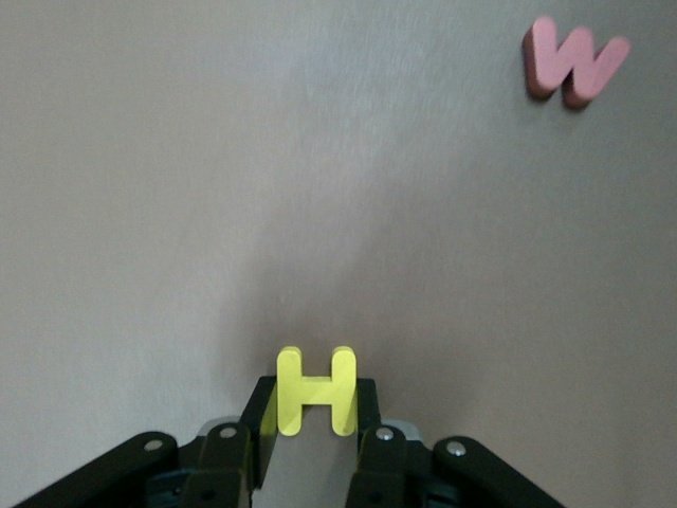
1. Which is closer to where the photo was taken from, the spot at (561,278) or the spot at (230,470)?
the spot at (230,470)
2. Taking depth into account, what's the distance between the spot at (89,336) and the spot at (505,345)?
roughly 0.162 m
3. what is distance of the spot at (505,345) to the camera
roughly 0.157 m
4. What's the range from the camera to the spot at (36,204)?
roughly 0.158 m
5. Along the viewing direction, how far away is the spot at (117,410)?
roughly 0.161 m
